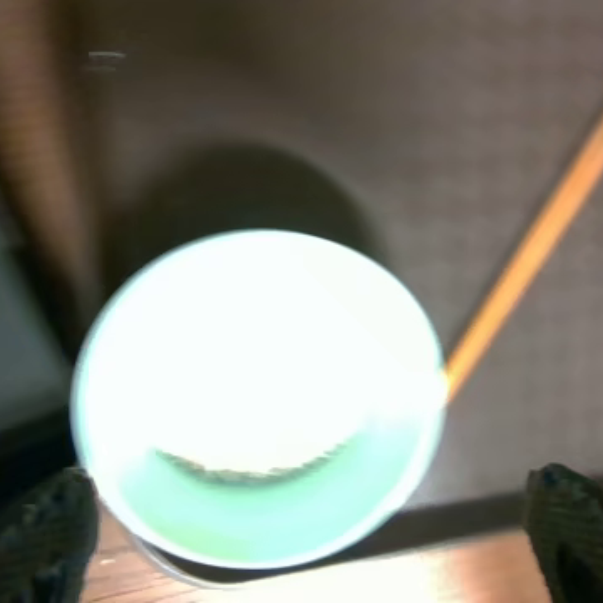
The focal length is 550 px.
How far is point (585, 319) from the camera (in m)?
0.25
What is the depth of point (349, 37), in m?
0.21
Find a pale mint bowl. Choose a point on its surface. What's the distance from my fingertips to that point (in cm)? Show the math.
Where the fingertips would meet: at (301, 494), depth ≈ 9.5 cm
Pale mint bowl: at (267, 525), depth ≈ 20.8 cm
Ahead = object depth − fingertip depth = 20.8 − 9.5 = 11.3 cm
Right of the fingertips ≈ -1.4 cm
Down from the fingertips ≈ 5.2 cm
Straight-line distance = √(ahead² + right² + down²) = √(11.3² + (-1.4)² + 5.2²) = 12.5 cm
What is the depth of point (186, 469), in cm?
21.8
